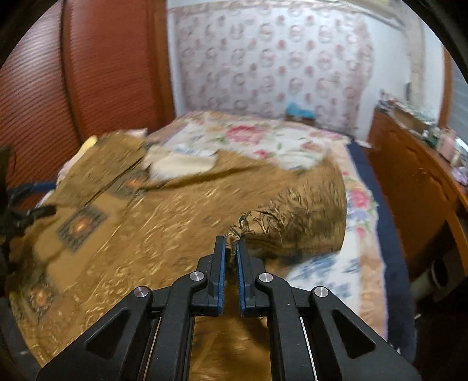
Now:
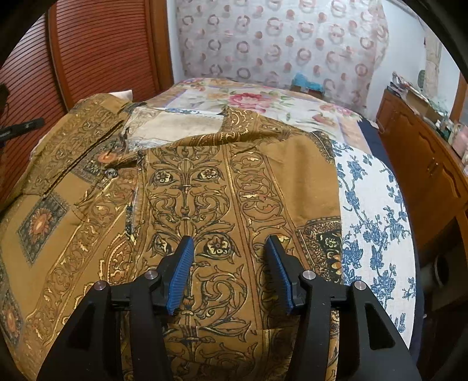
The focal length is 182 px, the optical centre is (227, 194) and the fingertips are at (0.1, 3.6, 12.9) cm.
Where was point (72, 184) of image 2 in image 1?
[108, 200]
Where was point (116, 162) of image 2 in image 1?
[144, 187]
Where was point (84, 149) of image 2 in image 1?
[114, 175]
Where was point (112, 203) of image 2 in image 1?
[144, 211]
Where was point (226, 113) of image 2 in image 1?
[216, 156]
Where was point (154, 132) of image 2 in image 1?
[167, 167]
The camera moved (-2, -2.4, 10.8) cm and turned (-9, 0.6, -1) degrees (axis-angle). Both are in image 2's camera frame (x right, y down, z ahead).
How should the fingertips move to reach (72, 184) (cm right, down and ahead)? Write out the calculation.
Same point in image 1: (108, 200)
Lens distortion: too large to triangulate
Depth ≈ 16.5 cm
Right of the camera ≈ -19.6 cm
Down from the camera ≈ -1.3 cm
Offset = (right, down, depth) - fingertips = (-19.6, -1.3, 16.5) - (0.1, 3.6, 12.9) = (-19.7, -4.9, 3.6) cm
Would closing now pinch that exact spot? no
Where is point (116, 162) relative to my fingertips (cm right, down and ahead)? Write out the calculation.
Same point in image 1: (144, 187)
Lens distortion: too large to triangulate
Depth ≈ 17.4 cm
Right of the camera ≈ -12.6 cm
Down from the camera ≈ -3.5 cm
Offset = (right, down, depth) - fingertips = (-12.6, -3.5, 17.4) - (0.1, 3.6, 12.9) = (-12.7, -7.1, 4.5) cm
Would closing now pinch that exact spot? no
